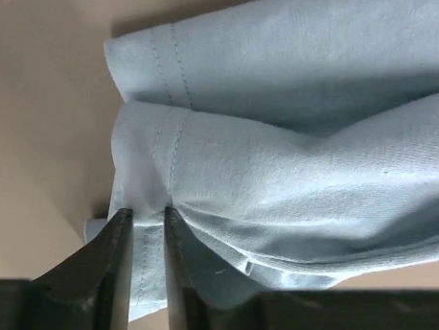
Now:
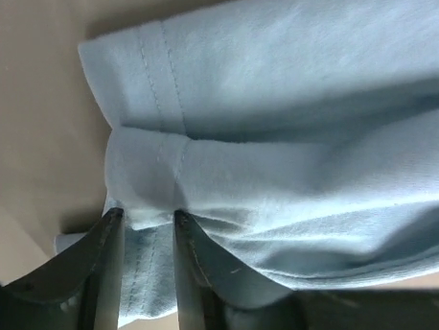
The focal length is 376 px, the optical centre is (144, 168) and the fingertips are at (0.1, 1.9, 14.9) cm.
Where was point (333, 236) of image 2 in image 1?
[331, 219]
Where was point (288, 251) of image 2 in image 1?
[287, 236]
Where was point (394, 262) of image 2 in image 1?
[394, 248]
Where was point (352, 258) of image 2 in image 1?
[351, 243]
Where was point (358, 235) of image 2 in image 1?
[355, 217]
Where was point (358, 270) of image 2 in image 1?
[358, 255]
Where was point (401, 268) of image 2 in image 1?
[400, 254]
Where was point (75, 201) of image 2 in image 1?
[103, 187]
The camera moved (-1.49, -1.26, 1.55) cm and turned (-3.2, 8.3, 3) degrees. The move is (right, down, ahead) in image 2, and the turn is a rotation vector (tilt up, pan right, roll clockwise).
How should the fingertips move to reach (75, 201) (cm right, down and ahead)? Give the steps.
Same point in image 1: (103, 187)
Lens distortion: small
With the camera's turn undone = (103, 187) rotated by (3.2, -8.3, -3) degrees = (47, 170)
Shift in y = 170 - 201 = -31 px
Pixels from centre = 170 - 168 = 2 px
Depth = (focal length * move down - pixels from centre * move ahead) / shift = (376 * (-1.26) - 2 * 1.55) / (-31) = (-473.76 - 3.1) / (-31) = -476.86 / (-31) = 15.4 cm
Right of the camera = (x - centre x) * depth / focal length = (75 - 144) * 15.4 / 376 = -2.8 cm
Down from the camera = (y - centre y) * depth / focal length = (201 - 168) * 15.4 / 376 = 1.4 cm
From the fingertips = (right, down, depth) - fingertips = (-2.8, 1.4, 15.4) - (0.1, 1.9, 14.9) = (-2.9, -0.5, 0.5) cm
Between the fingers? maybe
